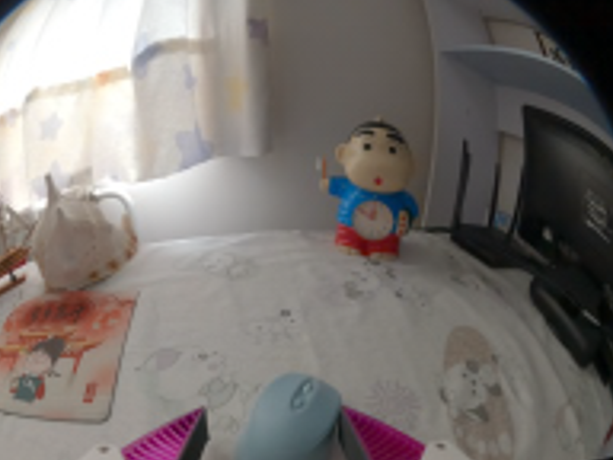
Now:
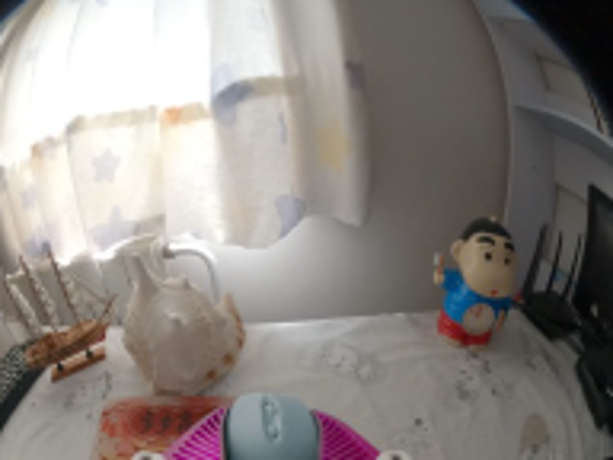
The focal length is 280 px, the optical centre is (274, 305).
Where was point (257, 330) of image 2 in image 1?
[150, 246]
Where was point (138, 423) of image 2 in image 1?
[28, 317]
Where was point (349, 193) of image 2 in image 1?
[248, 127]
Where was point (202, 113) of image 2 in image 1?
[126, 74]
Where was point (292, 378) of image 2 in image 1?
[162, 277]
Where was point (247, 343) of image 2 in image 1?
[136, 255]
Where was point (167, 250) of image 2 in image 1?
[92, 195]
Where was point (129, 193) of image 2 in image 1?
[66, 149]
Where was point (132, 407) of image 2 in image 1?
[28, 306]
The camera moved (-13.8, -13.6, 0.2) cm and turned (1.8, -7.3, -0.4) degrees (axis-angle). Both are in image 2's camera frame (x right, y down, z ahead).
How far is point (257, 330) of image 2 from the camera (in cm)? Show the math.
In image 1: (150, 246)
Lens distortion: too large to triangulate
Depth ≈ 49.3 cm
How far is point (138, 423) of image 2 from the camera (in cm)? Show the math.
In image 1: (28, 317)
Lens distortion: too large to triangulate
Depth ≈ 32.8 cm
